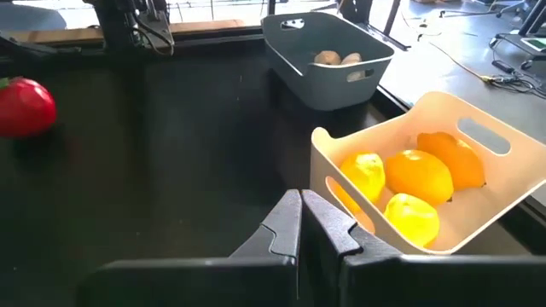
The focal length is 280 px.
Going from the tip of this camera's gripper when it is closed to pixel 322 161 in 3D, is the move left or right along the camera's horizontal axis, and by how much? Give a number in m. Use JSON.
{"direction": "right", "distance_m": 0.026}

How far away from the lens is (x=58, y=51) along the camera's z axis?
44.6cm

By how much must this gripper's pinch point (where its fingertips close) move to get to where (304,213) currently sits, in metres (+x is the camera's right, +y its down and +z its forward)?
(-0.003, 0.000, -0.024)

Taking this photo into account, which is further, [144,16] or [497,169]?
[144,16]

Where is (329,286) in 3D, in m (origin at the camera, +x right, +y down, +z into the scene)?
(0.013, 0.033, 0.069)

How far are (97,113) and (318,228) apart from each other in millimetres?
398

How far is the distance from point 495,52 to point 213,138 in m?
3.543

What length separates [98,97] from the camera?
39.9 centimetres

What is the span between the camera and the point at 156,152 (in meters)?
0.326

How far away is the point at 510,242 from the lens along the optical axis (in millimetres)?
269

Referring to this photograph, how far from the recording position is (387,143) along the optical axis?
0.320m

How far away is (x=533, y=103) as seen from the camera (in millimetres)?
2140

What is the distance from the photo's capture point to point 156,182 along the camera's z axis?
0.966 feet

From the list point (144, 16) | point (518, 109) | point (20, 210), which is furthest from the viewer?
point (518, 109)

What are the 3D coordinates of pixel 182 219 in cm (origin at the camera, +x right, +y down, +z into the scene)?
(-9.1, 6.3, 26.3)

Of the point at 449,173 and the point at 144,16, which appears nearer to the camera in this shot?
the point at 449,173

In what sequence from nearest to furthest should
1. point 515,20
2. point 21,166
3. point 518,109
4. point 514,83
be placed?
point 21,166 → point 518,109 → point 514,83 → point 515,20

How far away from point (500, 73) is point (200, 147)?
3.092 metres

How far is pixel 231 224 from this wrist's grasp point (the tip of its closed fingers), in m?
0.170

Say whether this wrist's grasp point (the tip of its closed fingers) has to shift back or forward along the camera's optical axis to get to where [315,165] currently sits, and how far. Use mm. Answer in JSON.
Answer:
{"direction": "forward", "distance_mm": 135}

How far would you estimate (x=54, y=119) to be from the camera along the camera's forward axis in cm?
33.6

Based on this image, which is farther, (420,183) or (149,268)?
(420,183)

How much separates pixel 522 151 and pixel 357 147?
0.153 m

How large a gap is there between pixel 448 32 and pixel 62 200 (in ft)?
12.819

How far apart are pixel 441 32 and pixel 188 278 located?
391.6 cm

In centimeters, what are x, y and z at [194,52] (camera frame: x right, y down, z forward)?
(-16.0, -19.1, 52.0)

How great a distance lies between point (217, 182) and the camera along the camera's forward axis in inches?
11.81
